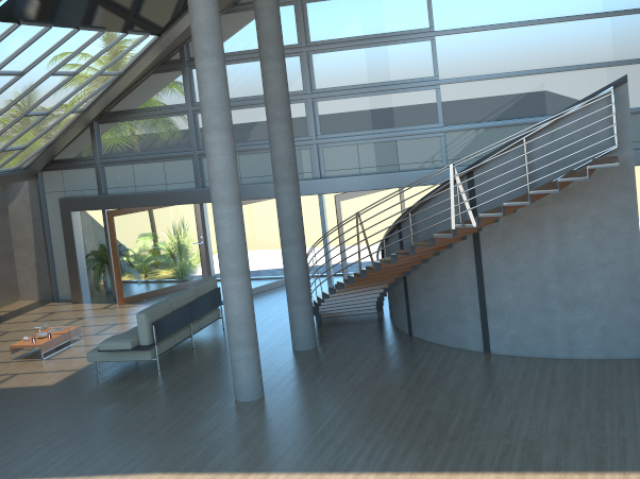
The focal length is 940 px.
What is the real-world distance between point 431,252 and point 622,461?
178 inches

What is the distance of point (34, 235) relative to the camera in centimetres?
2123

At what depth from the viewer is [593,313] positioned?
12.1 m

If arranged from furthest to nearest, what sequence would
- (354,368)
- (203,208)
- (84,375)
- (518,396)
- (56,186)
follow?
(56,186) > (203,208) > (84,375) > (354,368) > (518,396)

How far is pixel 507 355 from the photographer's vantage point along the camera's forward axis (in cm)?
1289

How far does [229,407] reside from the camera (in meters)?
12.1

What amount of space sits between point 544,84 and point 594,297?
19.9ft

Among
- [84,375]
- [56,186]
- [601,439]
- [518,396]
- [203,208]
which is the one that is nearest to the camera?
[601,439]

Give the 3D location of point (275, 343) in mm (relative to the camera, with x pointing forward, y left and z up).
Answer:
(15076, 689, -1637)

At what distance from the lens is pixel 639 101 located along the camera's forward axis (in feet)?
55.1

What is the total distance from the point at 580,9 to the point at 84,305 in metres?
11.7

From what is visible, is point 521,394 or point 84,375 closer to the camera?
point 521,394

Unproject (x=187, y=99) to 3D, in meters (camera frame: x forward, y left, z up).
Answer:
(18.74, 2.62, 2.79)

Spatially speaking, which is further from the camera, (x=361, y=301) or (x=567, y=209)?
(x=361, y=301)

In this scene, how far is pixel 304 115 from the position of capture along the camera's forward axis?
18012 mm

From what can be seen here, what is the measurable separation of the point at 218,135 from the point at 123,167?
841cm

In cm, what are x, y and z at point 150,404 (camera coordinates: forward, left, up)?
(1266, 221, -215)

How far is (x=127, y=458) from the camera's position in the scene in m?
10.7

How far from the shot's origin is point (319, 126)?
17949 millimetres

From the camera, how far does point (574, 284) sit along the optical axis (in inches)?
479

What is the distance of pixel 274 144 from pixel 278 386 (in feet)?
11.8

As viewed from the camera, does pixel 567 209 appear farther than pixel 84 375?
No

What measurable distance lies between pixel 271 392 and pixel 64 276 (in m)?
9.91
